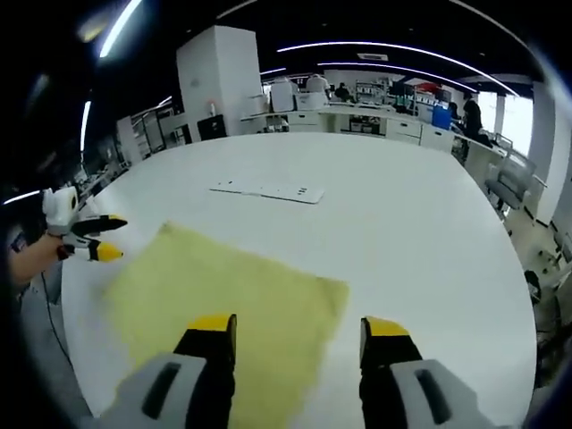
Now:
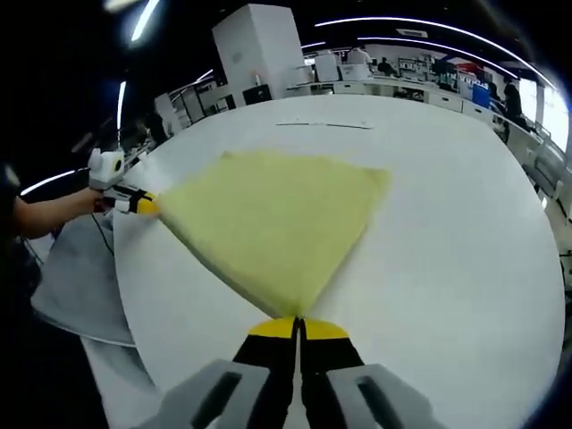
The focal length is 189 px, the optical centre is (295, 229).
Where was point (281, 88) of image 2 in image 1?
[236, 119]
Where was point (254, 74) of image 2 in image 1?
[210, 103]
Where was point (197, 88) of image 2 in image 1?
[159, 113]
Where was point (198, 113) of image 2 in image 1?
[158, 140]
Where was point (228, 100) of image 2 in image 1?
[184, 130]
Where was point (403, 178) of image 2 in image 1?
[353, 313]
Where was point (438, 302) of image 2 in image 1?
out of view
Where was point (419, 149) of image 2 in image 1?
[381, 240]
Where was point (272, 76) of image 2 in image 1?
[227, 106]
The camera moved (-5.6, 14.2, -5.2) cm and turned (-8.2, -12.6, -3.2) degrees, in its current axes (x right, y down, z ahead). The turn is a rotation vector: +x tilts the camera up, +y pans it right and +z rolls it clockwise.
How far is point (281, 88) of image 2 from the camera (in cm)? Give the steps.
Same point in image 1: (236, 119)
Lens distortion: too large to triangulate
Estimated depth ≈ 229.1 cm
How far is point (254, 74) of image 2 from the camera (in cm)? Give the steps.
Same point in image 1: (210, 103)
Lens distortion: too large to triangulate
Estimated depth ≈ 209.9 cm
